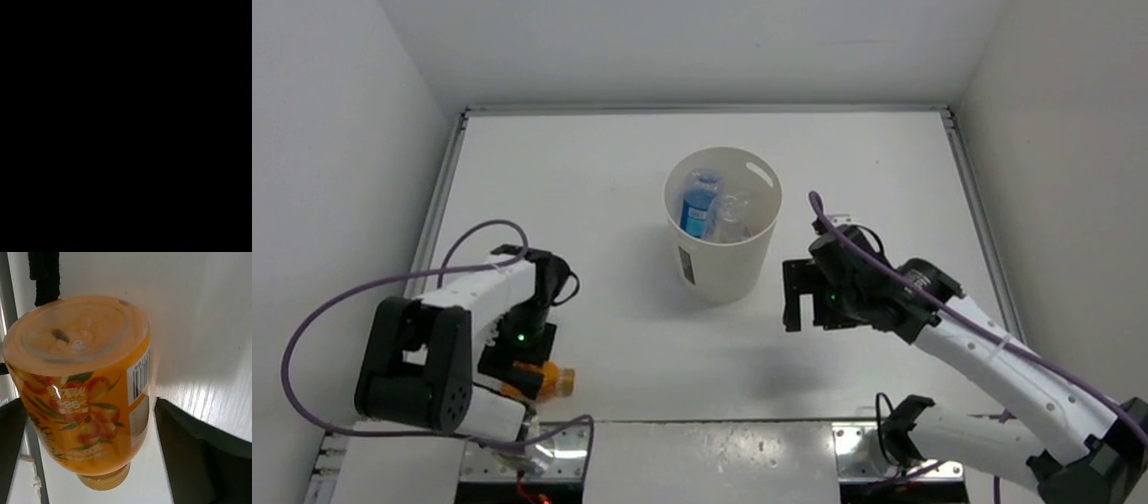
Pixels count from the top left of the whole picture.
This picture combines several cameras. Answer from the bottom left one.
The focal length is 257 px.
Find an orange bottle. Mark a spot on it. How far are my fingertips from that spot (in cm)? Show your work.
Where the fingertips would meet: pixel (89, 402), depth ≈ 14.9 cm
Orange bottle: pixel (86, 391), depth ≈ 9.2 cm
Forward = object depth - fingertip depth = 9.2 - 14.9 = -5.7 cm
Right of the fingertips ≈ 0.1 cm
Down from the fingertips ≈ -1.1 cm
Total distance = √(forward² + right² + down²) = √((-5.7)² + 0.1² + (-1.1)²) = 5.8 cm
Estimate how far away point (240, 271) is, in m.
0.119
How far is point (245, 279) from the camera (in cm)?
11.9
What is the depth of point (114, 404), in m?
0.100
